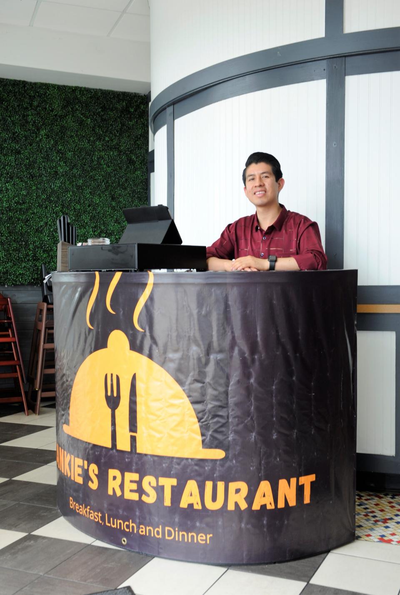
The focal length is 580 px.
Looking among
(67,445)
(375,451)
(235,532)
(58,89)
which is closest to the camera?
(235,532)

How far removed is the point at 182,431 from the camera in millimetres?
2029

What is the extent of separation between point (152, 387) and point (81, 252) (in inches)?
25.4

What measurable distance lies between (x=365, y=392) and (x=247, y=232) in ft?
3.22

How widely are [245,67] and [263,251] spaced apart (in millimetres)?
1057

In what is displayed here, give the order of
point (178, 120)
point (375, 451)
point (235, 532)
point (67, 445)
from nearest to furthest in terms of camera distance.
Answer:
point (235, 532), point (67, 445), point (375, 451), point (178, 120)

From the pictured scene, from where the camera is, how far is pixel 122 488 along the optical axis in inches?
83.7

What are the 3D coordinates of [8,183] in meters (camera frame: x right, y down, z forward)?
(-1.76, -1.05, 5.38)

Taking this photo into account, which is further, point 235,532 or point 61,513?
point 61,513

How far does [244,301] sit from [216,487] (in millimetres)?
651

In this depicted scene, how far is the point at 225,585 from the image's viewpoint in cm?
190

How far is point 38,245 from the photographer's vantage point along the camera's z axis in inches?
215

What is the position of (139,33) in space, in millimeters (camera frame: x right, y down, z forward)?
(-547, -2402, 5297)

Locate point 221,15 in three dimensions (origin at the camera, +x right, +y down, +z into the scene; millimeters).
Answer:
(119, -1559, 3225)

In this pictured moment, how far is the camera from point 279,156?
3033 millimetres

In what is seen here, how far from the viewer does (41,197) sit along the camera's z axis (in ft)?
18.0

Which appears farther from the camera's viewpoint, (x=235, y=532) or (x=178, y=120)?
(x=178, y=120)

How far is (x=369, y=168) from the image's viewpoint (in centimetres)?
285

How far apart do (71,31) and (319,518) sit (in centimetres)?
474

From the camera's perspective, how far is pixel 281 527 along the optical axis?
6.70 feet

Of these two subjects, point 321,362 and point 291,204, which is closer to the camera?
point 321,362

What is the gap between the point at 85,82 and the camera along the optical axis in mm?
5566

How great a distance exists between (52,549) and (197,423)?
756 millimetres
